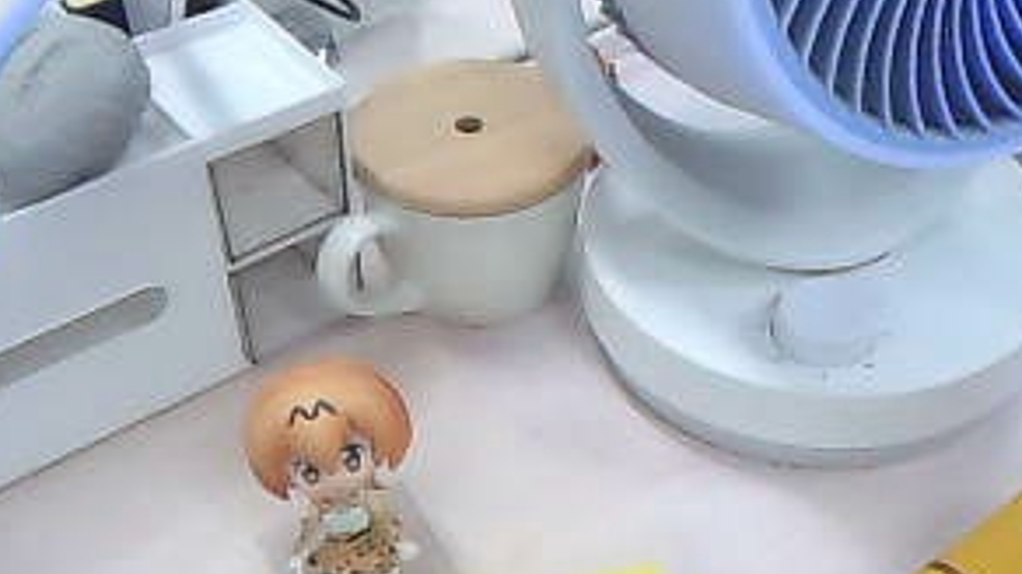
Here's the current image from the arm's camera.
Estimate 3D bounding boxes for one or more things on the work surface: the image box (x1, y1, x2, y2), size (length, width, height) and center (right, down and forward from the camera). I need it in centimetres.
1. white mug: [315, 175, 581, 326]; [11.1, 3.1, 5.8]; [-2.4, -0.2, 68.2] cm

